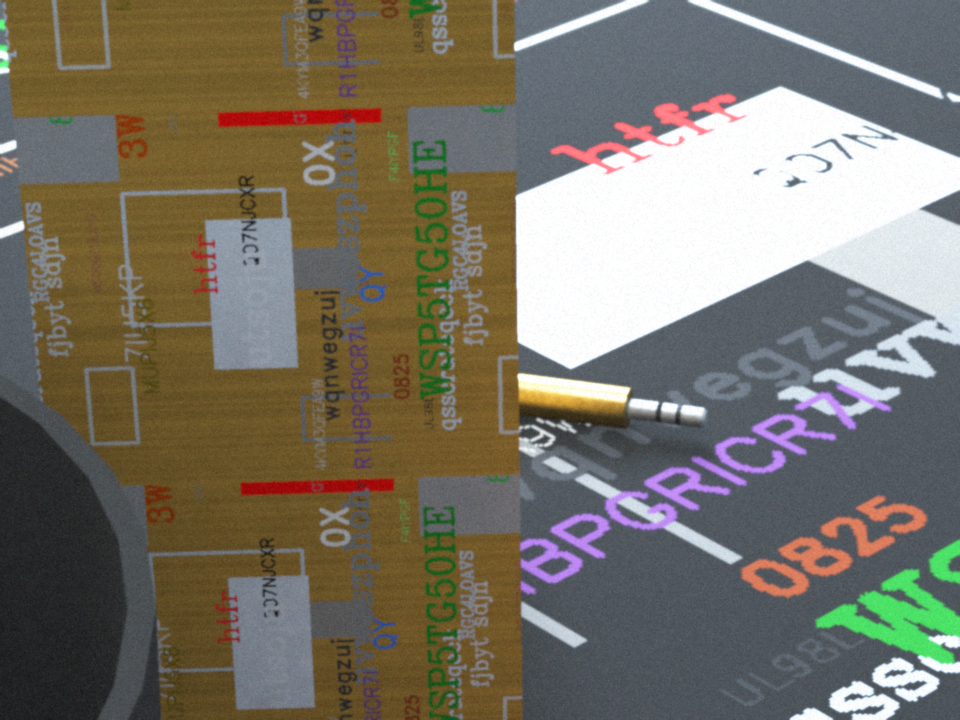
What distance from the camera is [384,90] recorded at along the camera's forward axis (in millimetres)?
399

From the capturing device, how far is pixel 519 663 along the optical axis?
442 millimetres

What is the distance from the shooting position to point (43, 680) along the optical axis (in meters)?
0.390

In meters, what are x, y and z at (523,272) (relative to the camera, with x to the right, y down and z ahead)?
(0.008, -0.017, 0.609)

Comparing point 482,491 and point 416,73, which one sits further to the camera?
point 482,491

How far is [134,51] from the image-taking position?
39.5 centimetres

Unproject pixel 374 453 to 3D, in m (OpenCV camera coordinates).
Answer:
(-0.014, 0.013, 0.424)

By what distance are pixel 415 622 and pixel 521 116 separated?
0.825 ft

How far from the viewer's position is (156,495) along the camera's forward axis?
1.400ft

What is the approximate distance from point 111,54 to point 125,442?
0.185 ft

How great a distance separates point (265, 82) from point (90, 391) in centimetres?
5.1

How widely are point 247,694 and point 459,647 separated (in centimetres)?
3.1

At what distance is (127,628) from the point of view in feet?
1.088

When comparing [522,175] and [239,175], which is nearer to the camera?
[239,175]

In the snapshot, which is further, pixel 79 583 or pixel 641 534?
pixel 641 534

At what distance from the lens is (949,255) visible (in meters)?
0.613

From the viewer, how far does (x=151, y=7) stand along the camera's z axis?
0.393 metres
